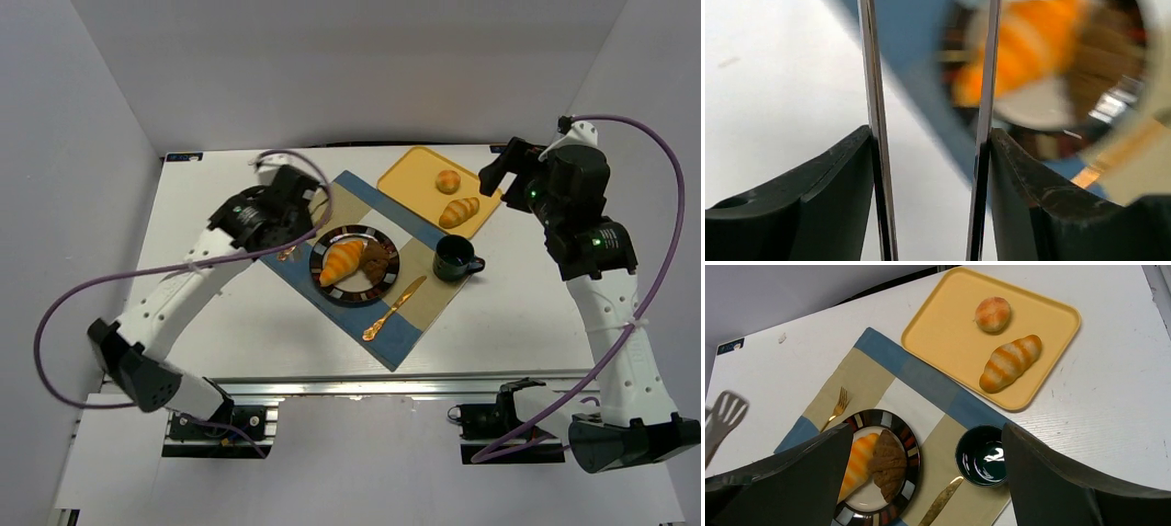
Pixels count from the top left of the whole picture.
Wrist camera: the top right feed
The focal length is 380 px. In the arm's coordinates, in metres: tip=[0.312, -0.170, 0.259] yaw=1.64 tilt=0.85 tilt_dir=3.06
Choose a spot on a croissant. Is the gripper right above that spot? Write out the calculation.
Croissant: pixel (1024, 46)
Spot straight below the gripper: (901, 99)
Offset right in the picture: about 0.110 m
Offset up in the picture: about 0.051 m
Picture right, in the arm's axes = (cos(yaw), sin(yaw)) = (cos(1.64), sin(1.64)) = (-0.069, 0.998)
Picture up, in the arm's axes = (-sin(yaw), cos(yaw)) = (-0.998, -0.069)
Move = offset right * picture right + offset up * picture up = 0.110 * (-0.069, 0.998) + 0.051 * (-0.998, -0.069) = (-0.058, 0.106) m
Goal = tip + move = (0.312, -0.170) + (-0.058, 0.106) = (0.254, -0.064) m
Length of the move = sqrt((-0.058)^2 + 0.106^2) = 0.121 m
Lined up (within 0.02 m)? 0.121 >= 0.02, so no
